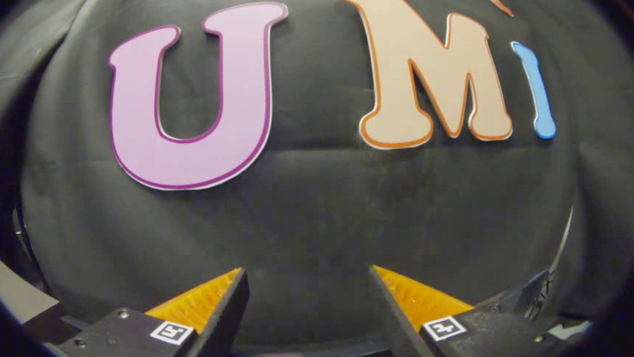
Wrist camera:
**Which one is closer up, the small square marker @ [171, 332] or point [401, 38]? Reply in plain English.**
Of the small square marker @ [171, 332] and point [401, 38], the lower depth value goes to the small square marker @ [171, 332].

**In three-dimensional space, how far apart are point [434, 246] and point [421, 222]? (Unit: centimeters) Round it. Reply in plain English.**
Going straight from point [434, 246] to point [421, 222] covers 6cm.

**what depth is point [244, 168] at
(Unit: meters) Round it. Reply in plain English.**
Measured from the camera, point [244, 168] is 0.29m away.

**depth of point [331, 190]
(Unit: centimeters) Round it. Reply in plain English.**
The distance from the camera to point [331, 190] is 31cm.

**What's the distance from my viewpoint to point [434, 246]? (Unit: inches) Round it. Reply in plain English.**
Along the camera's viewing axis, point [434, 246] is 13in out.

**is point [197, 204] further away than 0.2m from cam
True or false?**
True

